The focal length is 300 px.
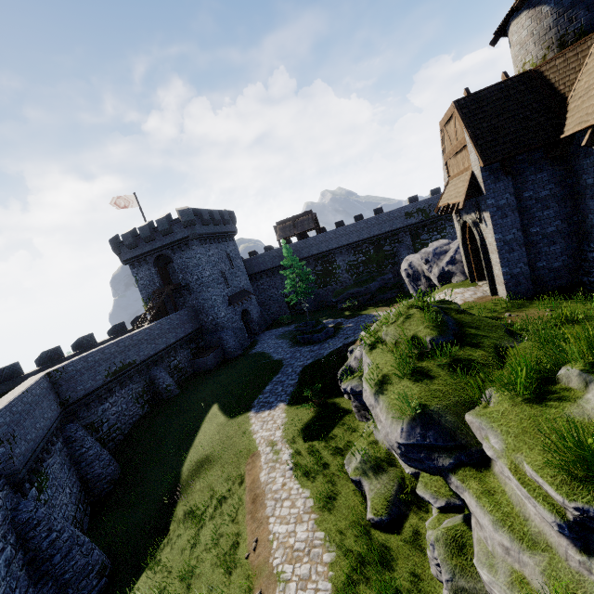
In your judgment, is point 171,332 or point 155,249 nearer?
point 171,332

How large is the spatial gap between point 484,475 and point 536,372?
2.60 m

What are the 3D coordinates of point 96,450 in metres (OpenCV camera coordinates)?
(-13.36, 10.21, 19.75)

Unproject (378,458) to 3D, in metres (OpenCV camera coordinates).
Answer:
(3.05, 6.04, 11.14)

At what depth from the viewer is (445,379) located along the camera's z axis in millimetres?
8086

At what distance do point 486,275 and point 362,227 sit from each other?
27929 millimetres

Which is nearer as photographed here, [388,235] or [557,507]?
[557,507]

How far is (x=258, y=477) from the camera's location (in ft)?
45.0

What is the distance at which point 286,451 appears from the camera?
1440 centimetres

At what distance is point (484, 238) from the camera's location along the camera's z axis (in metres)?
14.0

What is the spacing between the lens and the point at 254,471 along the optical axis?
14.4 m

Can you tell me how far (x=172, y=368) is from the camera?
29734 mm

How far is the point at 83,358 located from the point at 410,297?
1239 inches

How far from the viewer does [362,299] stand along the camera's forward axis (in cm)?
3712

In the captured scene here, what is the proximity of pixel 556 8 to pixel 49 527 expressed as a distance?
28970 mm

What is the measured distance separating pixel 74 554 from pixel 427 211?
4299 cm

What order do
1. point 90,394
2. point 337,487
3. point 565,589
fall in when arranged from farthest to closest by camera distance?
point 90,394, point 337,487, point 565,589

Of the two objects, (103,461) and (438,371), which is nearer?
(438,371)

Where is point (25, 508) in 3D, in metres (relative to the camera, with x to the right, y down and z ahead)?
(-10.98, 8.54, 12.01)

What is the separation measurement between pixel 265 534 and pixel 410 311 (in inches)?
381

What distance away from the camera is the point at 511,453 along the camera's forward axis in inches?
214

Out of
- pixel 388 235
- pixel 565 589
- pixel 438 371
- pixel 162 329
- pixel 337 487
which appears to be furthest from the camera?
pixel 388 235

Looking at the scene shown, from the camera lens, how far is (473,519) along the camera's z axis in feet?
20.4
